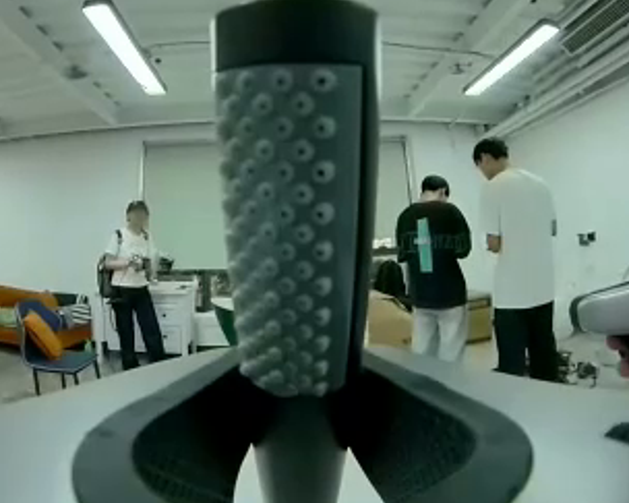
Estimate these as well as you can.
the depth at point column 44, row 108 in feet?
8.2 ft

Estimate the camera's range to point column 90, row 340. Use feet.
8.9 ft

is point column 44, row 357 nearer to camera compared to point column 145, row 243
yep

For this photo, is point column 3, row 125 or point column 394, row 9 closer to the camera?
point column 394, row 9

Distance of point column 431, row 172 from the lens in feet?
12.1 ft

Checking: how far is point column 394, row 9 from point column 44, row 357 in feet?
10.9 ft

